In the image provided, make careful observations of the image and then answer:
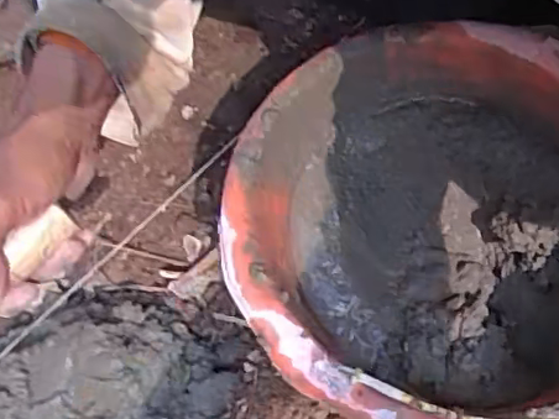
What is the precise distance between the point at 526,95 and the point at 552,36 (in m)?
0.052

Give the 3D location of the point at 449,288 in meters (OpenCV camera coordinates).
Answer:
(0.123, 0.057, 0.507)

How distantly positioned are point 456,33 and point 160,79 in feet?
0.646

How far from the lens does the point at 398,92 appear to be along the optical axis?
525 millimetres

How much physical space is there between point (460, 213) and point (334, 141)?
0.115 metres

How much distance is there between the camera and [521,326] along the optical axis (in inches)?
19.86

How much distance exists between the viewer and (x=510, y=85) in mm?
489

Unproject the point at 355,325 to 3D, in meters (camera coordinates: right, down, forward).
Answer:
(0.053, 0.080, 0.491)

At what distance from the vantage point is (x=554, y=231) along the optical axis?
48.4 centimetres

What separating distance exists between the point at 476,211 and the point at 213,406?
0.266 meters

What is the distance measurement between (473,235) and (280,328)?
206 millimetres

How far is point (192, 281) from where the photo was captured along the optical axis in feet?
2.115

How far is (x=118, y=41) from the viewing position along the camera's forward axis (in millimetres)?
449

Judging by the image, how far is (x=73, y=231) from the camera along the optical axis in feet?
1.468

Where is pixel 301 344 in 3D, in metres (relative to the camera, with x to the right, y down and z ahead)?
(0.013, 0.077, 0.410)

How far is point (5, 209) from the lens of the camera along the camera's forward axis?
1.344 feet

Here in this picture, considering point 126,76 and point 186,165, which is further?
point 186,165

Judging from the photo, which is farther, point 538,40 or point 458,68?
point 458,68

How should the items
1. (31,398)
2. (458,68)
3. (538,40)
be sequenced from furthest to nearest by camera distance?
(31,398) → (458,68) → (538,40)

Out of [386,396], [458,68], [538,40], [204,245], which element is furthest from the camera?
[204,245]

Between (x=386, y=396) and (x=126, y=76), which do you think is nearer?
(x=386, y=396)

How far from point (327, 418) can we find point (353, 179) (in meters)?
0.198

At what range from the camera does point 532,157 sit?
1.631ft
